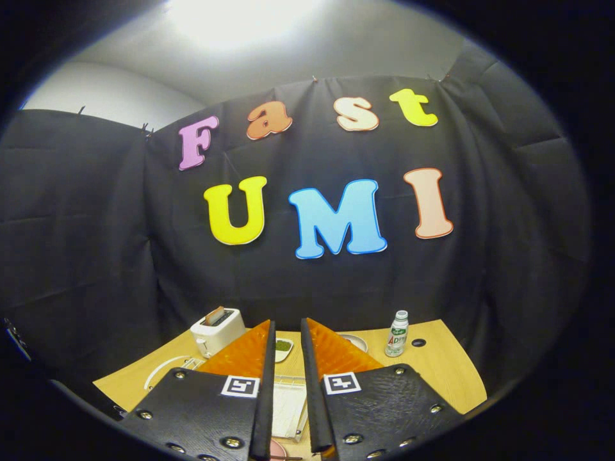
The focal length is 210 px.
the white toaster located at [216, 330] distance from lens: 21.9 inches
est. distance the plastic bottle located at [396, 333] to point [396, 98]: 43.7 inches
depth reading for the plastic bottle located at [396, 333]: 19.8 inches
